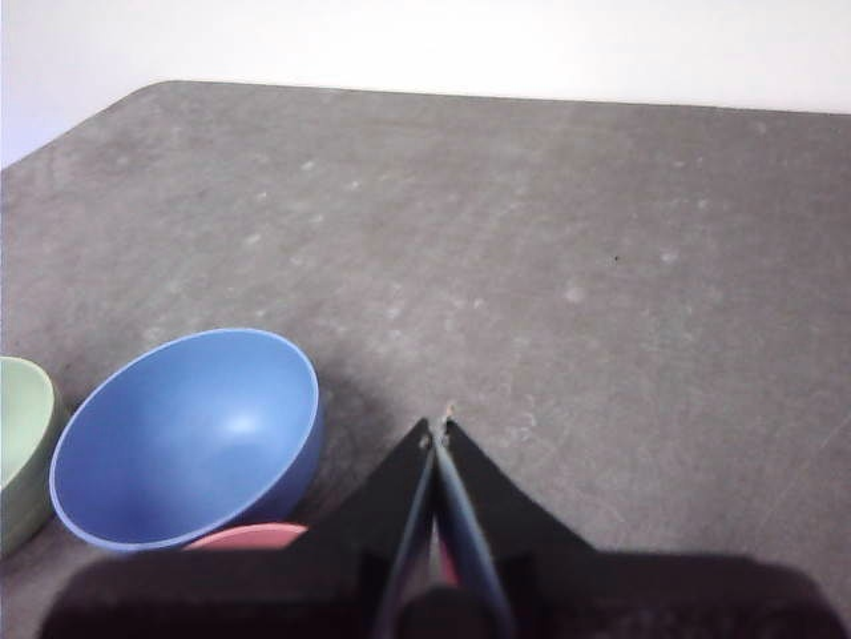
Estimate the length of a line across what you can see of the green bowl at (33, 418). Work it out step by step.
Real span ≈ 10.7 cm
Edge pixels: (33, 364), (33, 533)
Span in the image = 533 − 364 = 169 px
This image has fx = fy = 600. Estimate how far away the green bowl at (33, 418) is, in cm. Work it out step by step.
Distance = focal length × real span / span in the image = 600 × 10.7 / 169 = 38.0 cm
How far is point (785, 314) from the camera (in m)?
0.433
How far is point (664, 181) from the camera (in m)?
0.578
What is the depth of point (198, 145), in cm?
78.2
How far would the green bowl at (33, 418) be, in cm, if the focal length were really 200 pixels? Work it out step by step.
Distance = focal length × real span / span in the image = 200 × 10.7 / 169 = 12.7 cm
